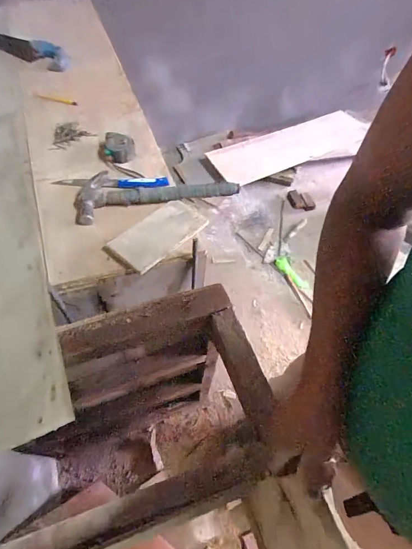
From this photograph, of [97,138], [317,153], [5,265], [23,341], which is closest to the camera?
[23,341]

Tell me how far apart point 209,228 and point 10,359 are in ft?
4.29

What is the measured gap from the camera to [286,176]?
6.338 ft

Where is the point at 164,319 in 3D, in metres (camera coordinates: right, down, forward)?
(-0.072, 0.079, 0.557)

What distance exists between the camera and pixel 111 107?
2.924ft

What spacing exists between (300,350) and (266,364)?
0.547 feet

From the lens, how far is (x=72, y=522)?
0.38m

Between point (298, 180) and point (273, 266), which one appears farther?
point (298, 180)

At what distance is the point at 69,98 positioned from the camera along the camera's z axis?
0.89m

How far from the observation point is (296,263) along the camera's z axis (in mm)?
1622

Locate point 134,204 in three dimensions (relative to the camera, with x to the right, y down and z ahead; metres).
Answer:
(-0.151, -0.146, 0.681)

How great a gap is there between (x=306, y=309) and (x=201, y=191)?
0.94m

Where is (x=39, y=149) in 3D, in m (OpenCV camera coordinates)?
(-0.408, -0.304, 0.792)

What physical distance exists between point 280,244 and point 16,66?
1.28 metres

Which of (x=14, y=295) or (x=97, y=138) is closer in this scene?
(x=14, y=295)

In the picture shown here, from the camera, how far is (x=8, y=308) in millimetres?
505

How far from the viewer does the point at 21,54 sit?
1042 millimetres

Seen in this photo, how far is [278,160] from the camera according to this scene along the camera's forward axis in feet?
6.29

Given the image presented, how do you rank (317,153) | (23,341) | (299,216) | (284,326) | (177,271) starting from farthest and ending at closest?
(317,153) > (299,216) > (284,326) > (177,271) > (23,341)

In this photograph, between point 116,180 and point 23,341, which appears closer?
point 23,341

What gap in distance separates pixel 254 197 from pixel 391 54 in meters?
1.51

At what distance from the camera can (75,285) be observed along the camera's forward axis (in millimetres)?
581

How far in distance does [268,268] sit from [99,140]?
1.00m
